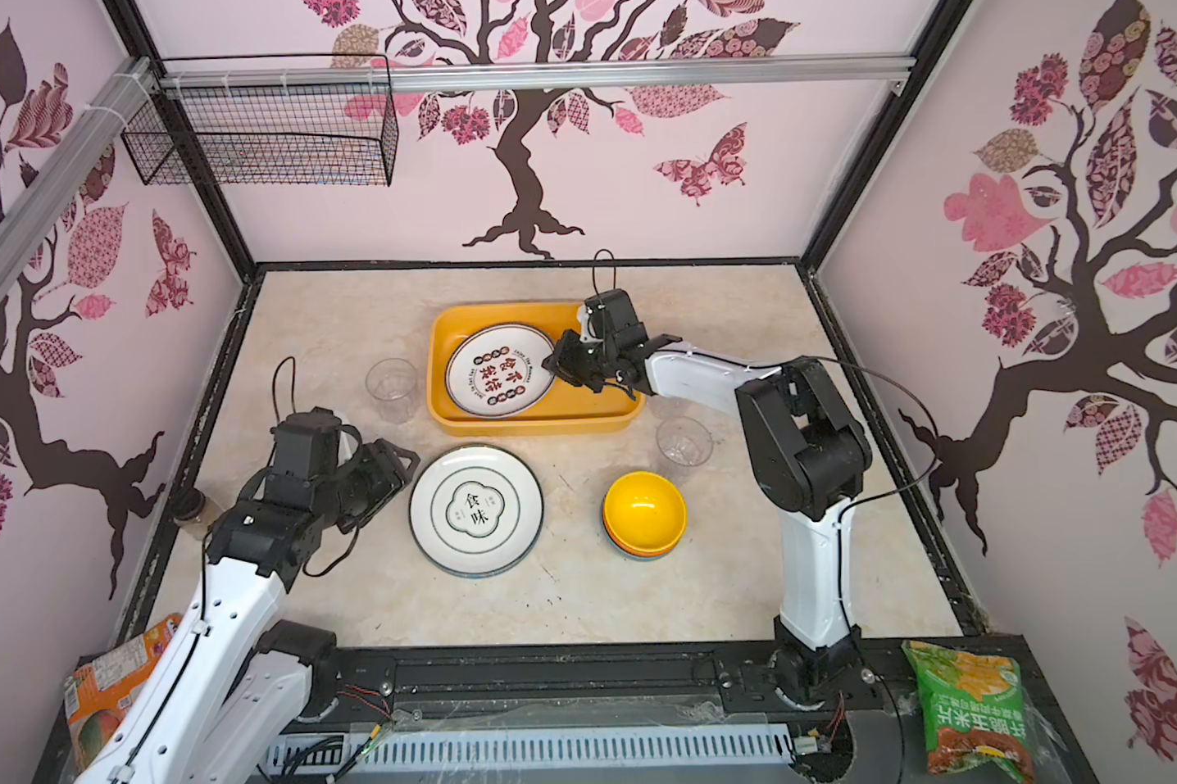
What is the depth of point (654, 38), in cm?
92.8
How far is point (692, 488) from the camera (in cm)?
93.3
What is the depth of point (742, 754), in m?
0.716
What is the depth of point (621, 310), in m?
0.820
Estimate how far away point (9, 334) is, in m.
0.681
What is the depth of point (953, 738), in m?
0.690
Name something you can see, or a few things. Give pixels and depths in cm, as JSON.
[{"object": "yellow upturned bowl", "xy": [644, 515], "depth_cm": 87.3}, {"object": "black base rail", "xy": [727, 682], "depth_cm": 75.5}, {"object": "white vented strip", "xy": [268, 752], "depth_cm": 72.1}, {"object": "green snack bag", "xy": [975, 715], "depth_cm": 70.2}, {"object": "black wire basket", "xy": [180, 137], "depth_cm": 98.8}]
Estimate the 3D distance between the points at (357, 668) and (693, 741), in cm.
42.7
